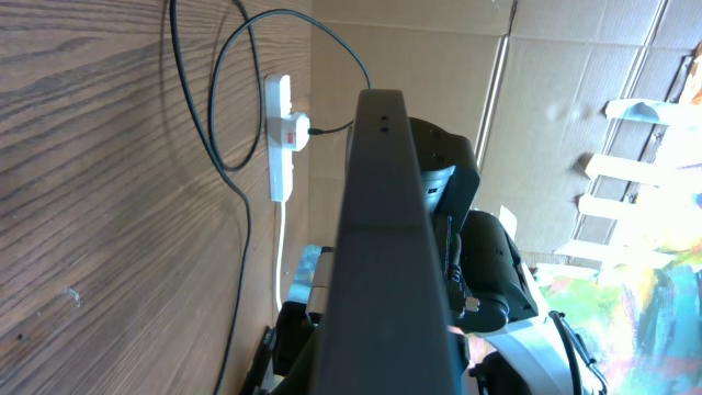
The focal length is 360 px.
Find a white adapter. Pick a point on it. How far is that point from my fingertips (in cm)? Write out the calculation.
Where the fingertips would meet: at (348, 324), depth ≈ 9.5 cm
White adapter: at (286, 125), depth ≈ 53.0 cm
Forward = object depth − fingertip depth = 53.0 − 9.5 = 43.5 cm
Right of the fingertips ≈ -9.6 cm
Down from the fingertips ≈ -14.1 cm
Total distance = √(forward² + right² + down²) = √(43.5² + (-9.6)² + (-14.1)²) = 46.7 cm
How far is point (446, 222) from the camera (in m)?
0.218
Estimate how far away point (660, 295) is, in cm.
104.6
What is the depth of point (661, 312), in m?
1.070
